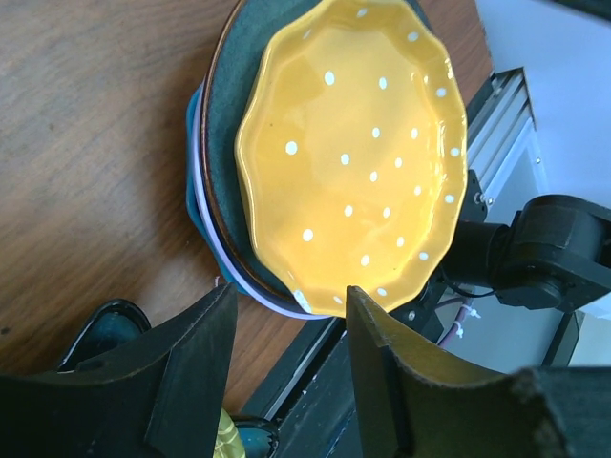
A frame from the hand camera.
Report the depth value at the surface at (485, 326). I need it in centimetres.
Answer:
47.5
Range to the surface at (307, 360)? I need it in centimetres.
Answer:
29.1
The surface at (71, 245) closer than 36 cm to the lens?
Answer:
yes
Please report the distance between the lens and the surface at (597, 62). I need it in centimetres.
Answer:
44.0
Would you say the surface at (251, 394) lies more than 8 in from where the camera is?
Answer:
yes
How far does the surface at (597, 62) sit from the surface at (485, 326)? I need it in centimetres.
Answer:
34.7
